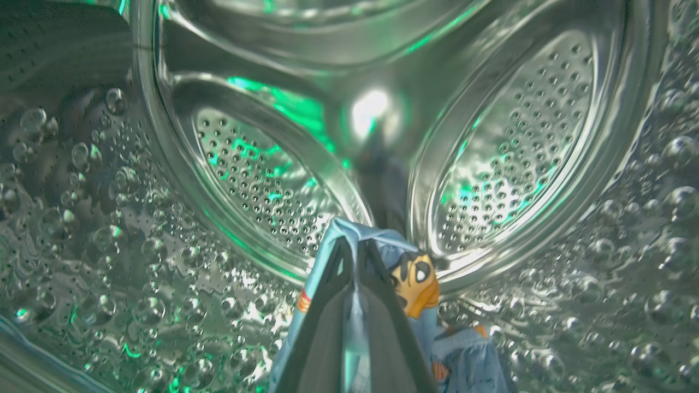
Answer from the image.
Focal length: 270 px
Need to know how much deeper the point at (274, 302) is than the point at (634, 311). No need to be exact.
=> 12 cm
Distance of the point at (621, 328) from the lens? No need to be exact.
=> 19 cm
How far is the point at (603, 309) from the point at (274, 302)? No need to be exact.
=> 31 cm
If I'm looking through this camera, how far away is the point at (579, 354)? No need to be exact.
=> 20 cm
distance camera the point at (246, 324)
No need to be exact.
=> 27 cm
